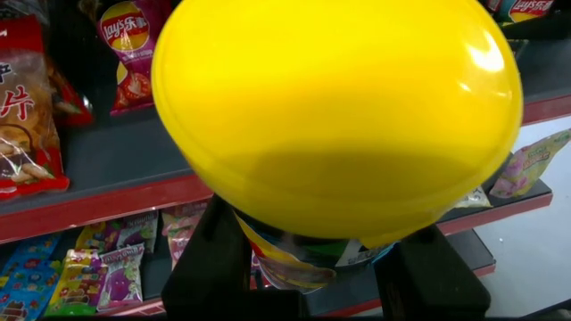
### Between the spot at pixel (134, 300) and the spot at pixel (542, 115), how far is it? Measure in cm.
Approx. 90.1cm.

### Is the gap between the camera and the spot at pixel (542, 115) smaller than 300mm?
No.

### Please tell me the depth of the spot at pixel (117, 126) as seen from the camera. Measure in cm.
Approx. 48.8cm.

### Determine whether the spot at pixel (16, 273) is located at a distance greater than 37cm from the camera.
Yes.

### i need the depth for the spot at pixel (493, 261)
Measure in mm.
Approx. 1097mm.

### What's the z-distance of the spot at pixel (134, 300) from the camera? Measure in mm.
Approx. 681mm.

